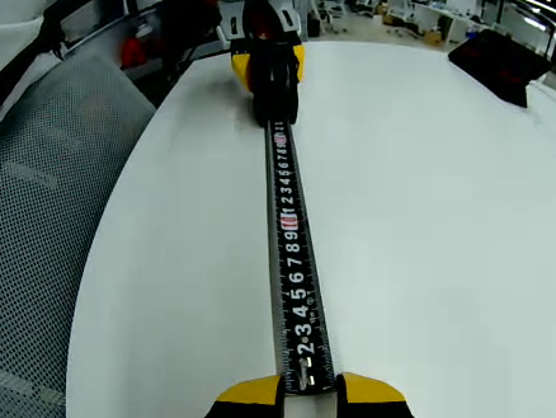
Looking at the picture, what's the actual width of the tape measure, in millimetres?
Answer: 26 mm
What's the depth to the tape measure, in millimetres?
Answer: 120 mm
